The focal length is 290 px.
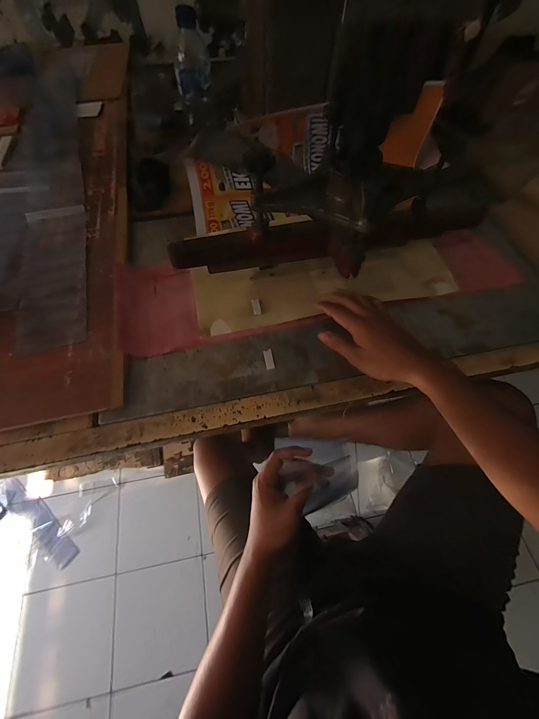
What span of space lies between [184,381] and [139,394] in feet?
0.203

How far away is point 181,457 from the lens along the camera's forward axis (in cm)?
122.4

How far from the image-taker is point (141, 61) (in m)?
1.239

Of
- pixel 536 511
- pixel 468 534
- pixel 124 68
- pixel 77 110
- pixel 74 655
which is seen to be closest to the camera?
pixel 536 511

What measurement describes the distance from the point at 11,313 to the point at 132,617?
1116mm

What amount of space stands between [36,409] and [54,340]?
10.3cm

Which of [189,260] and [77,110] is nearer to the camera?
[189,260]

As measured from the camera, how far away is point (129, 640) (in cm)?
98.5

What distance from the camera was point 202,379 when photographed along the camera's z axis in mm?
416

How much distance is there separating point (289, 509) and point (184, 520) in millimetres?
927

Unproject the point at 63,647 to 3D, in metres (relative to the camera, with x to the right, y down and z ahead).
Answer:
(-0.670, 0.937, 0.949)

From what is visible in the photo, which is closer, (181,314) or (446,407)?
(446,407)

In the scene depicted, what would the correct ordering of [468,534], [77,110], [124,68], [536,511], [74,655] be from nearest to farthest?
[536,511] → [468,534] → [77,110] → [124,68] → [74,655]

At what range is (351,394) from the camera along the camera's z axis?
1.366 ft

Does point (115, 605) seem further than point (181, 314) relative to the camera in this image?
Yes

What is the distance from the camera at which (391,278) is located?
1.651ft

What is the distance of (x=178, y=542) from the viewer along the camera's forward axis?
3.594 feet

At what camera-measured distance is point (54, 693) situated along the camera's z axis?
907 millimetres

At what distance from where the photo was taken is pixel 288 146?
1.781 feet

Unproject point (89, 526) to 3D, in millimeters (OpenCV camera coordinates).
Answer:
(-686, 634, 1111)

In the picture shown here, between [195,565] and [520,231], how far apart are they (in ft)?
4.417

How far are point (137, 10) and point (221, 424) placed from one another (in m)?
1.655

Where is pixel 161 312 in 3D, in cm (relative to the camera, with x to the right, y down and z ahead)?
(-17.2, -7.5, 46.5)
